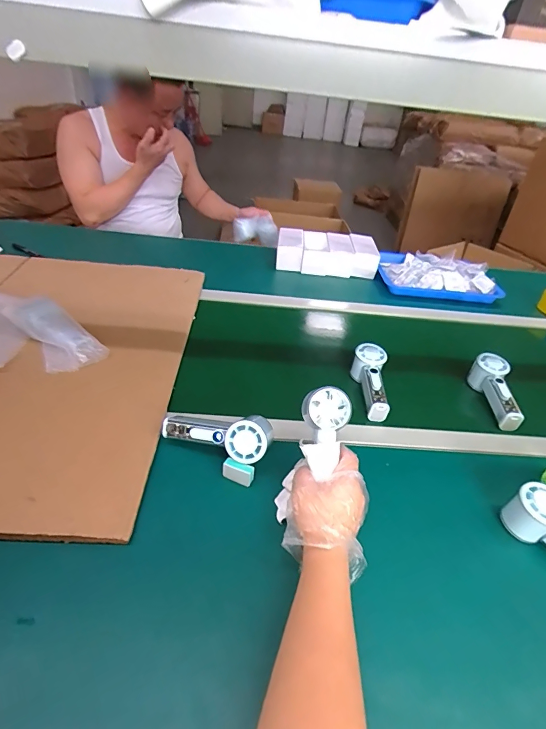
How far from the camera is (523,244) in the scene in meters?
2.024

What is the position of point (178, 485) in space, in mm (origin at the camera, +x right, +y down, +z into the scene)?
(-126, 160, 529)

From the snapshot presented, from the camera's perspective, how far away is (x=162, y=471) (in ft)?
1.778

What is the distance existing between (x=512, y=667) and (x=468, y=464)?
25.6 centimetres

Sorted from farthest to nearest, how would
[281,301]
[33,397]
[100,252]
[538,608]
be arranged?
[100,252] → [281,301] → [33,397] → [538,608]

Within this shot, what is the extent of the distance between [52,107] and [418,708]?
83.77 inches

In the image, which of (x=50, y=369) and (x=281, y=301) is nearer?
(x=50, y=369)

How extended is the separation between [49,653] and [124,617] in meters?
0.069

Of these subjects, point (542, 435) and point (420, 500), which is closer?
point (420, 500)

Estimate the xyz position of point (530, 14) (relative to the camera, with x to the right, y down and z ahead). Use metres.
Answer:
(0.254, -0.345, 0.394)

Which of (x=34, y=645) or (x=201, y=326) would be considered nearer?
(x=34, y=645)

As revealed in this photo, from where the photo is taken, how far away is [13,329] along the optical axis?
0.697 m

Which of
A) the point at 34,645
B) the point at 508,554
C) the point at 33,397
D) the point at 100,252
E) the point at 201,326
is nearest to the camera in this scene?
the point at 34,645

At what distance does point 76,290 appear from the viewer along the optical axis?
85.1cm

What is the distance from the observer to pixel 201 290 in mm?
955

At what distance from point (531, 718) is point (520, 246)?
217.3cm

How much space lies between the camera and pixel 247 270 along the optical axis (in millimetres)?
1123

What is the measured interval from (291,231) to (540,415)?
0.761 m

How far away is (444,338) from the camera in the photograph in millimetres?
1045

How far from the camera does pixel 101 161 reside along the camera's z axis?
3.708 feet

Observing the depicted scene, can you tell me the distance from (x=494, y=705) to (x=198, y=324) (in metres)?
0.746

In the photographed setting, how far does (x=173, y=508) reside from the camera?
0.505 metres

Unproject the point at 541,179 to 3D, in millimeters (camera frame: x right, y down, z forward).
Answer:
(1281, -883, 1901)
